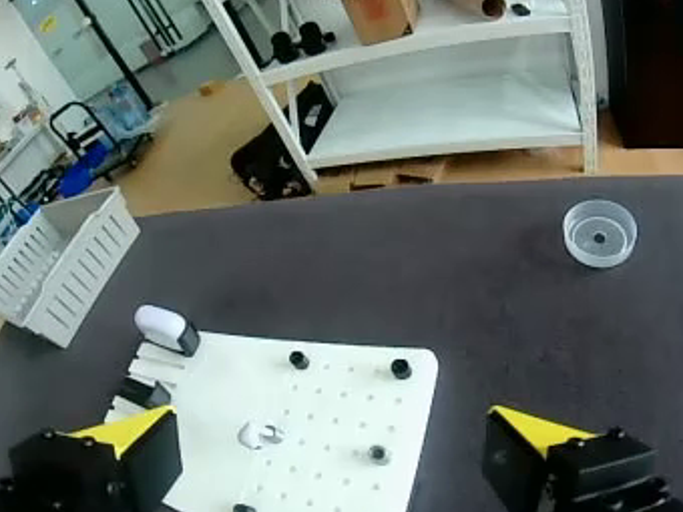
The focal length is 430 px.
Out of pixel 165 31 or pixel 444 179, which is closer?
pixel 444 179

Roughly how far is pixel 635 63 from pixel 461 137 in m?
0.713

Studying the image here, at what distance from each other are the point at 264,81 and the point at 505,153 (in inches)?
37.81

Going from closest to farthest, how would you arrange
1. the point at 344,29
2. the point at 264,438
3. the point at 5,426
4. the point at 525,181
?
1. the point at 264,438
2. the point at 525,181
3. the point at 5,426
4. the point at 344,29

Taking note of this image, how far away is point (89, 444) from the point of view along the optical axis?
0.068 metres

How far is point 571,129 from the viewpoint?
1269 millimetres

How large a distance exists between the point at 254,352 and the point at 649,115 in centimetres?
155.7

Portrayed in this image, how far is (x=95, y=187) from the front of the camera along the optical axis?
3.164m

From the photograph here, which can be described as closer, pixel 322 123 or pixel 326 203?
pixel 326 203

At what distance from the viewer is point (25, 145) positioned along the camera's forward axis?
345.1 centimetres

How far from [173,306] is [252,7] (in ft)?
11.079

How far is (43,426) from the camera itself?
0.387 meters

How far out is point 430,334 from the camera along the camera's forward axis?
0.986ft

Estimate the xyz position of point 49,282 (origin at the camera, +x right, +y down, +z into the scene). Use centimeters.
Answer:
(-37.1, 3.1, 44.8)

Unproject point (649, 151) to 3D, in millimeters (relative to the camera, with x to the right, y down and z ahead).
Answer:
(1155, -403, 1256)

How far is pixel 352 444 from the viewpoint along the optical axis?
0.258 meters

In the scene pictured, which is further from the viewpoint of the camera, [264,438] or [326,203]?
[326,203]

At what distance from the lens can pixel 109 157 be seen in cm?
306.4

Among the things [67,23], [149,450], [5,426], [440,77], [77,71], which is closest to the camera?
[149,450]

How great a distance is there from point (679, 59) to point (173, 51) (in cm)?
396.2

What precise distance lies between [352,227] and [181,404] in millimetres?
228

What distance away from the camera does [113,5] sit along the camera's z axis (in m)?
3.128

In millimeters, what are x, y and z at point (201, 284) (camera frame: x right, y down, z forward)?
(-151, 30, 444)
